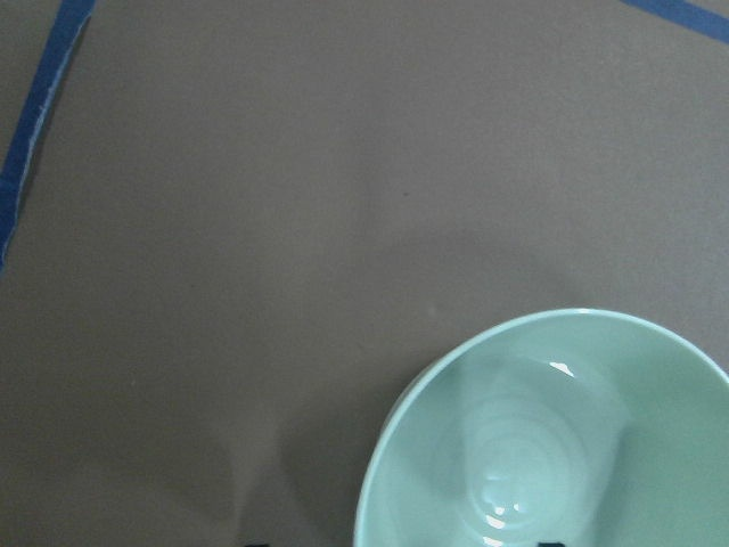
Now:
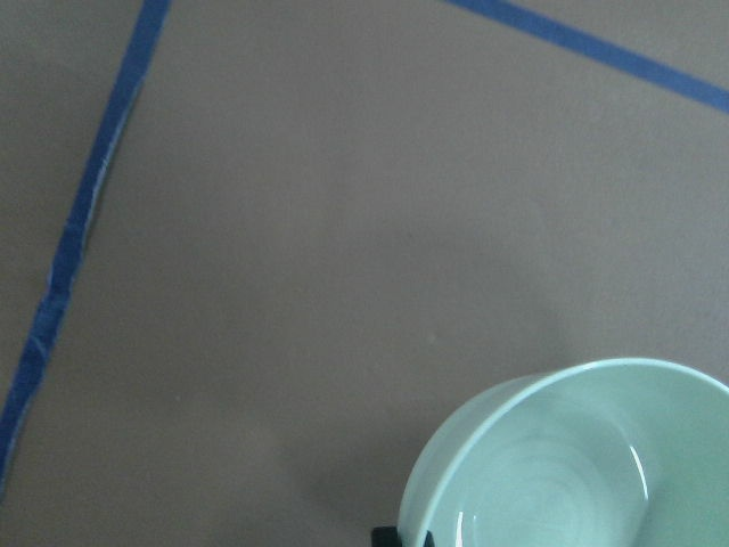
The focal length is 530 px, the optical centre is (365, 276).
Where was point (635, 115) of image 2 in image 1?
[658, 60]
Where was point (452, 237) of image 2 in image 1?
[453, 199]
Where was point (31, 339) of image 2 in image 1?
out of view
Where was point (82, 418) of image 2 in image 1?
[23, 412]
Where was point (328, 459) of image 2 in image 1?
[312, 455]
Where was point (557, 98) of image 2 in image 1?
[571, 39]
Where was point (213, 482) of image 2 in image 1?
[179, 484]
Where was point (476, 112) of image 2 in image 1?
[479, 54]
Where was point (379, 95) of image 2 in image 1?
[368, 33]
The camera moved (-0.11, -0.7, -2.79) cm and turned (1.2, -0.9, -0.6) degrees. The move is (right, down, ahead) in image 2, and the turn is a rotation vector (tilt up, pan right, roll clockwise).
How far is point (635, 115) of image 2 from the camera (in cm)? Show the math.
In image 1: (658, 60)
Lens distortion: small
With the camera's turn undone = (658, 60) rotated by (-1.2, 0.9, 0.6) degrees = (669, 74)
Disparity in y = 74 - 115 = -41 px
Pixels from centre = 74 - 276 = -202 px
Depth = (focal length · move down - pixels from centre · move ahead) / disparity = (530 · (-0.7) - (-202) · (-2.79)) / (-41) = (-371 - 563.58) / (-41) = -934.58 / (-41) = 22.8 cm
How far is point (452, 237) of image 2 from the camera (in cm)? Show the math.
In image 1: (453, 199)
Lens distortion: small
With the camera's turn undone = (453, 199) rotated by (-1.2, 0.9, 0.6) degrees = (462, 211)
Disparity in y = 211 - 237 = -26 px
Pixels from centre = 211 - 276 = -65 px
Depth = (focal length · move down - pixels from centre · move ahead) / disparity = (530 · (-0.7) - (-65) · (-2.79)) / (-26) = (-371 - 181.35) / (-26) = -552.35 / (-26) = 21.2 cm
